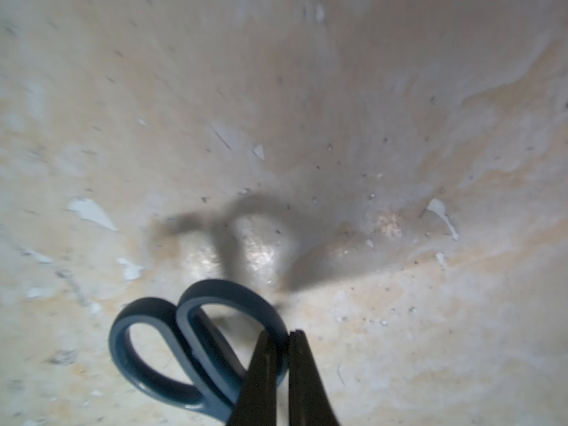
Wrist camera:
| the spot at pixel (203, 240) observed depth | 10.1cm. |
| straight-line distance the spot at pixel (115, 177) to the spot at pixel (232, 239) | 5.1cm. |
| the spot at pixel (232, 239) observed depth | 10.0cm. |
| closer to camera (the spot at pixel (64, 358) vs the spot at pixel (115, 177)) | The spot at pixel (115, 177). |
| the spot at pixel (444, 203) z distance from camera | 9.1cm. |
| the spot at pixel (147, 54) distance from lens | 7.5cm. |
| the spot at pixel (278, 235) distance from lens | 9.9cm. |
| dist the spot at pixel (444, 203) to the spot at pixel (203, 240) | 9.6cm. |
